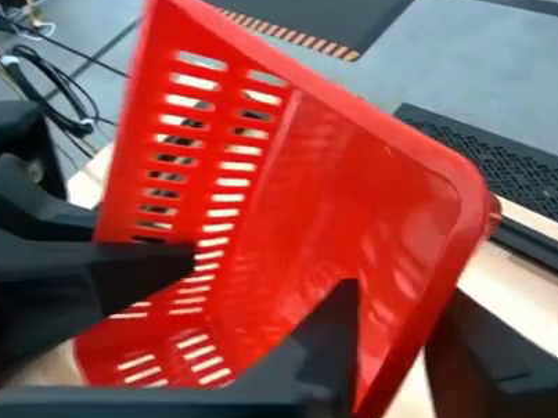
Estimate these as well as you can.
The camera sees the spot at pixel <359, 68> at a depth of 187.1 cm.
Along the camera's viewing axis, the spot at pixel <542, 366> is 5.9 cm out.
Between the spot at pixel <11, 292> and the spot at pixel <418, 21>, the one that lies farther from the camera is the spot at pixel <418, 21>.
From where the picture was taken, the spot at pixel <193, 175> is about 16.9 cm away.
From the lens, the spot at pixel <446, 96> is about 161.3 cm away.
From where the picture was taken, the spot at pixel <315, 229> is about 16.8 cm away.
